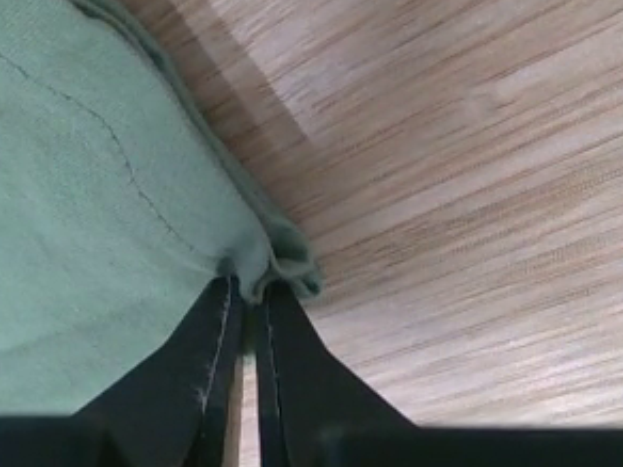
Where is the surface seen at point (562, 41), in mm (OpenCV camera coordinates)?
(34, -26, 113)

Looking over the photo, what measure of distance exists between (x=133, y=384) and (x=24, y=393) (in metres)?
0.108

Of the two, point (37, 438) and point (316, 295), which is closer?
point (37, 438)

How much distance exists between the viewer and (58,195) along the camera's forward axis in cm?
15.0

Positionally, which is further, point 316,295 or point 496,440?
point 316,295

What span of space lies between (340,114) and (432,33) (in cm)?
1.9

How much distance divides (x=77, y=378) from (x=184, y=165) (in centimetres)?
6.8

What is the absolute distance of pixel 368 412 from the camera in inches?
3.49

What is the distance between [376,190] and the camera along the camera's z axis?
13.4 centimetres

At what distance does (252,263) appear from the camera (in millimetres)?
144

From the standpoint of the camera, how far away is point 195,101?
13.6cm

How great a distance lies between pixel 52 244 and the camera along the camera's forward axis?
0.518 feet

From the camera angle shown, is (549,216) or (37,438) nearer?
(37,438)

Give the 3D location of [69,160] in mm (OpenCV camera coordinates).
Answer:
(-43, -13, 145)

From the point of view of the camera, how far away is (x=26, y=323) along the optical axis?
6.93 inches

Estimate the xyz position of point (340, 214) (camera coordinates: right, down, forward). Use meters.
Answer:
(0.005, -0.003, 0.139)

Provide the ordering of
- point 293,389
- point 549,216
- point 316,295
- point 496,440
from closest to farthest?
1. point 496,440
2. point 293,389
3. point 549,216
4. point 316,295

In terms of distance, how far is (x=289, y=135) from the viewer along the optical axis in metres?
0.134

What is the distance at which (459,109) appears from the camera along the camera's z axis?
123 mm

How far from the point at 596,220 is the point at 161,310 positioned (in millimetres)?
81

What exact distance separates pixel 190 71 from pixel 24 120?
0.033m

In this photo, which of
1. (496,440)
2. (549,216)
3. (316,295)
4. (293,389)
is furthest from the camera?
(316,295)

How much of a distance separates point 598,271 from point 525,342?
0.018 m
